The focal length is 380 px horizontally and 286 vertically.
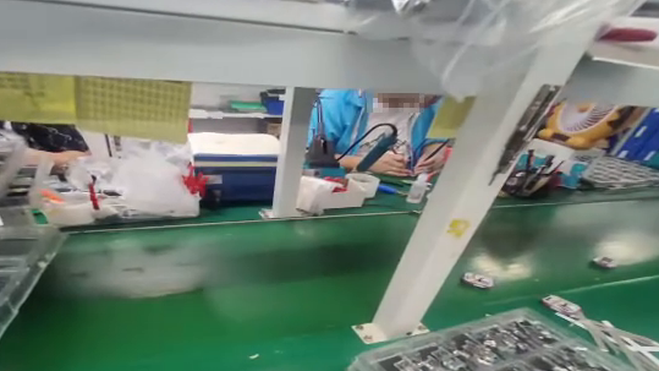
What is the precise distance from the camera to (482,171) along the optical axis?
356mm

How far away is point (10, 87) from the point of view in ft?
1.75

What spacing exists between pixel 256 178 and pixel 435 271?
21.66 inches

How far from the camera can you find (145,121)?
2.005 feet

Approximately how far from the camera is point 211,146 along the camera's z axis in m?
0.87

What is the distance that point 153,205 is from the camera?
711mm

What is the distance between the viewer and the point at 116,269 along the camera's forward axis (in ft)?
1.88

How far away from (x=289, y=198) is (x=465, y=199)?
18.67 inches

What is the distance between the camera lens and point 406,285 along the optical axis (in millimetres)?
415

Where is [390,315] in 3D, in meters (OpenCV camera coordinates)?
(0.079, 0.207, 0.444)

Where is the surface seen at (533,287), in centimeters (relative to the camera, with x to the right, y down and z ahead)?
(36.4, 23.8, 68.4)

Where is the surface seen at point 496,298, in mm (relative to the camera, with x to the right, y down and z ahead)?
(282, 249, 633)

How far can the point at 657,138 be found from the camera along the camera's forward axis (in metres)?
5.16

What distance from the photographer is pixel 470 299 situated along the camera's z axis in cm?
61.8
